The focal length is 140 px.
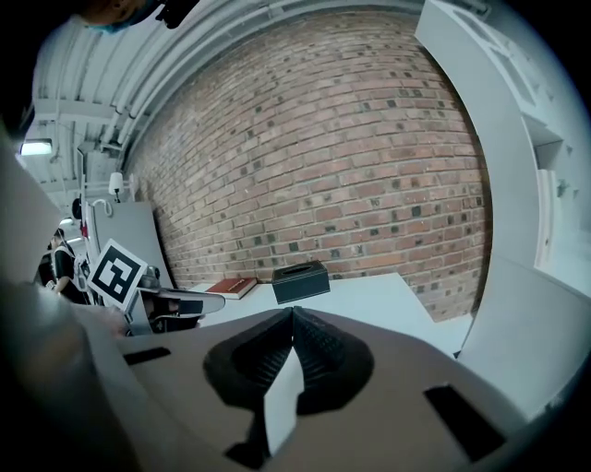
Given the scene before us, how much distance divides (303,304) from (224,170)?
0.727 meters

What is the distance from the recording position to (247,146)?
0.580m

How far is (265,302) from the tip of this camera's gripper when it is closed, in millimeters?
469

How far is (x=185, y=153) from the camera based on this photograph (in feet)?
2.302

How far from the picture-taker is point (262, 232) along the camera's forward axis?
0.648 metres

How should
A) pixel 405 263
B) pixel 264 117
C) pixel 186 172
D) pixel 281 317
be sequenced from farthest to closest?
pixel 186 172 → pixel 264 117 → pixel 405 263 → pixel 281 317

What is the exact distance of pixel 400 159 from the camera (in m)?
0.424

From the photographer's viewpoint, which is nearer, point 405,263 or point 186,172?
point 405,263

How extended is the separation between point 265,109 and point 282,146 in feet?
0.763

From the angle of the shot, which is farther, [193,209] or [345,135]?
[193,209]

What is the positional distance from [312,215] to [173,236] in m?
1.074

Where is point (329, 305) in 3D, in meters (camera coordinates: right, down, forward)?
(0.105, 0.220, 0.415)

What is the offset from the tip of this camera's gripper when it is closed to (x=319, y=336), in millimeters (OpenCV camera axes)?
(21, 6, -35)

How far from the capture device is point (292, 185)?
0.567m

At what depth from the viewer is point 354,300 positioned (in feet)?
1.344

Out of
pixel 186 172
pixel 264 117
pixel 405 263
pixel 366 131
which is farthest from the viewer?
pixel 186 172

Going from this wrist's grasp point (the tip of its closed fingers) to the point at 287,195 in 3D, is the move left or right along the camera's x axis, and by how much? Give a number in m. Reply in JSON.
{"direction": "left", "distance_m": 0.030}

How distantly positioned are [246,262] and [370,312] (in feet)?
2.001

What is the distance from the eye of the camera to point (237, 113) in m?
0.556

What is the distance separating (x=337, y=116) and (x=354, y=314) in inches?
28.33

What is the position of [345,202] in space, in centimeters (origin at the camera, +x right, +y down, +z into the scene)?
(19.4, -13.6, 52.1)

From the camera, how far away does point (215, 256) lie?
0.771m

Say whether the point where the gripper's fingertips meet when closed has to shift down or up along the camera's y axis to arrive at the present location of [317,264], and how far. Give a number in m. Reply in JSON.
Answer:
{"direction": "down", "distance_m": 0.053}

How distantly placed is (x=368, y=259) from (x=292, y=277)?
32.3 cm

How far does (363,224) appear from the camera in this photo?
0.518 meters

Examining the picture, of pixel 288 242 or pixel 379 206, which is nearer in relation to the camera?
pixel 379 206

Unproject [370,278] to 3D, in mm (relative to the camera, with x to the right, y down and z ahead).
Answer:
(294, 166, 503)
